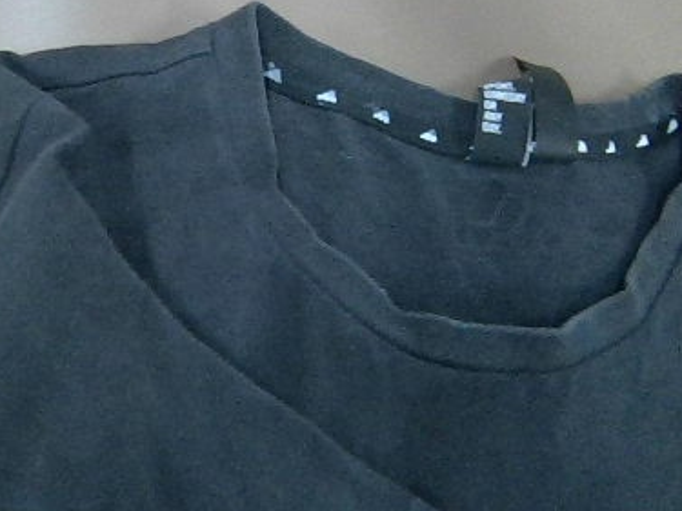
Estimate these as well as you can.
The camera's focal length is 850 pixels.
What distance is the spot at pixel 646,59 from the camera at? 39.1 cm
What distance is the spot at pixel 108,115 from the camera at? 27.8 cm
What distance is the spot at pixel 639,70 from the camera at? 38.8 cm
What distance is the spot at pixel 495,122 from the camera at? 31.2 cm
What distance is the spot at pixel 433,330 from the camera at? 29.6 cm
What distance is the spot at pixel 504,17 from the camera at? 37.0 cm
